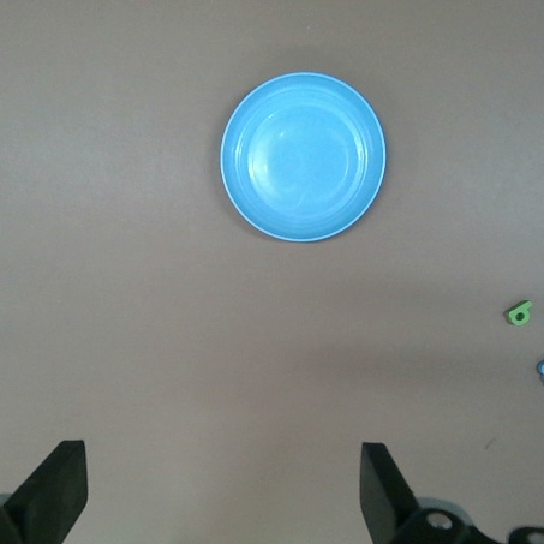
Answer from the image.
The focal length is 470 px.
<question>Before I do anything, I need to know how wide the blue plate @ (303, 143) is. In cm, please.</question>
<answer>The blue plate @ (303, 143): about 19.8 cm.</answer>
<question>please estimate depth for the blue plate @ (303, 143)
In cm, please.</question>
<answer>Around 57.9 cm.</answer>
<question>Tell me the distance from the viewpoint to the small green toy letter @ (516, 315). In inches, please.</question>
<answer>23.7 in.</answer>
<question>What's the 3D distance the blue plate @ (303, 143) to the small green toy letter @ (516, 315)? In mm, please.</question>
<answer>My estimate is 355 mm.</answer>
